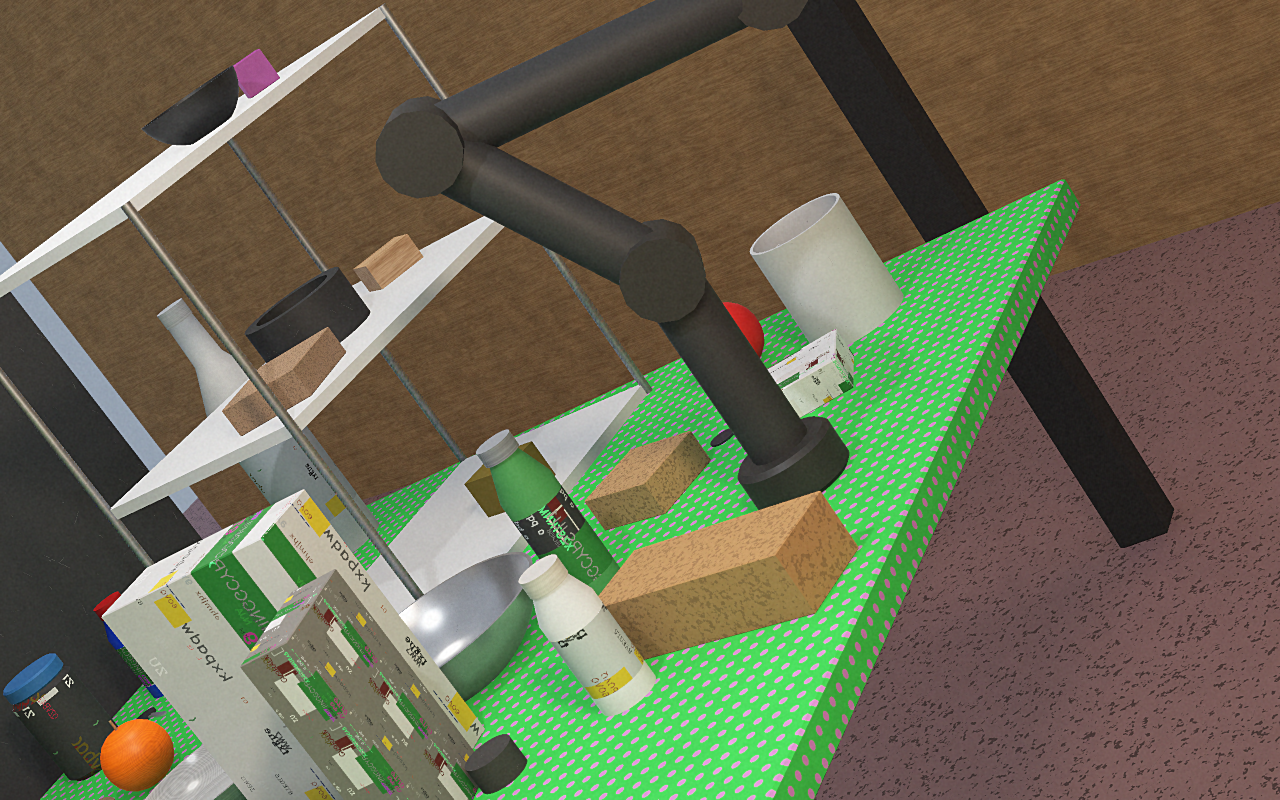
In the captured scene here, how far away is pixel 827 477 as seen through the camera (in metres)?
1.526

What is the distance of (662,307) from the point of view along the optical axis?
1.489 meters

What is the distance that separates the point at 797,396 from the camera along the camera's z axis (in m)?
1.690

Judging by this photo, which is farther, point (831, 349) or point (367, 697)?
point (831, 349)

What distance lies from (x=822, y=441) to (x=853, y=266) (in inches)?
11.13

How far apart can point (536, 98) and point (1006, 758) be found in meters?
1.689

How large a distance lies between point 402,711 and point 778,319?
692mm

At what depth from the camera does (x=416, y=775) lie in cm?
138.4

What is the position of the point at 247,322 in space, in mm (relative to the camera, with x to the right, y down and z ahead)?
(-1123, -222, 6178)

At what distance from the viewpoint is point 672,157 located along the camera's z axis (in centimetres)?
487.1

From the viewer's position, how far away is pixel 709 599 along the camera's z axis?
1.393 metres

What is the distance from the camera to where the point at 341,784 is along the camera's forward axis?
4.495 ft

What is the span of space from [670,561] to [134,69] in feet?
15.251

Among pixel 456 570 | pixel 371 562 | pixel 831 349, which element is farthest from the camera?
pixel 371 562

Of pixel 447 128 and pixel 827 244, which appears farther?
pixel 827 244

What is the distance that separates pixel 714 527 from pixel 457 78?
3.784 metres

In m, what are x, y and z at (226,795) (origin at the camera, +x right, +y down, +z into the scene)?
(-0.317, 0.304, 1.657)

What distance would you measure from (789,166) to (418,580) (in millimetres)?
2916

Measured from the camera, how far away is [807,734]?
1.229 metres

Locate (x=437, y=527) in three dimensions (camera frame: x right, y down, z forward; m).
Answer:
(-0.189, 0.119, 2.015)

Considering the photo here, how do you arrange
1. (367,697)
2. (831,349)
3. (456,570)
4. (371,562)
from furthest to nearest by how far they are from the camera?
(371,562) → (456,570) → (831,349) → (367,697)

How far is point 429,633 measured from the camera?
5.583 ft
